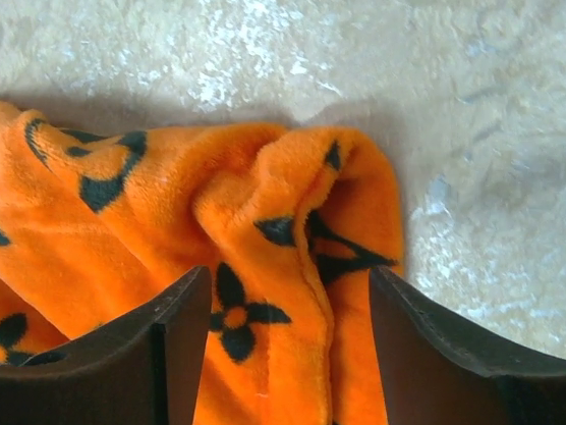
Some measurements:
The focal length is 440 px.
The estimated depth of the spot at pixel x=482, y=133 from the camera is 14.8 centimetres.
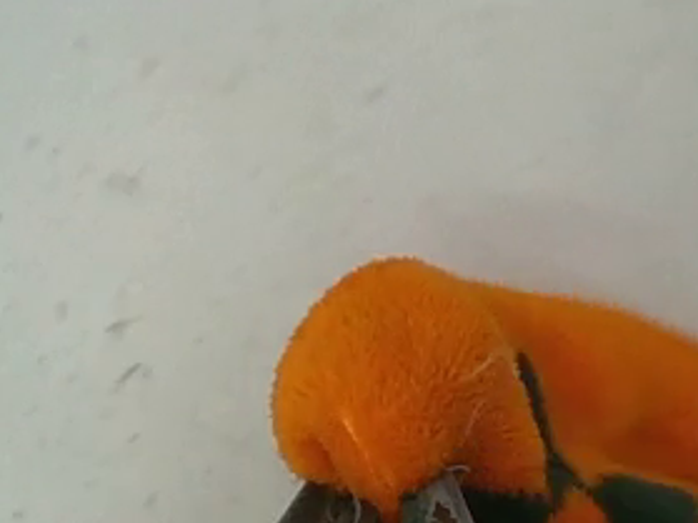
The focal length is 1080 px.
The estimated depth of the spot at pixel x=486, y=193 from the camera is 18.1 centimetres.
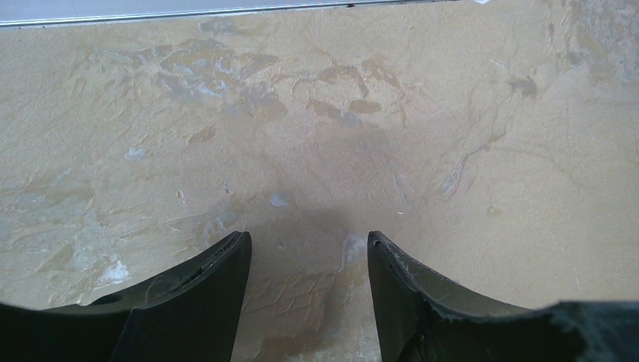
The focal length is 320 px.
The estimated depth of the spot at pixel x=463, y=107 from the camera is 20.2 centimetres.
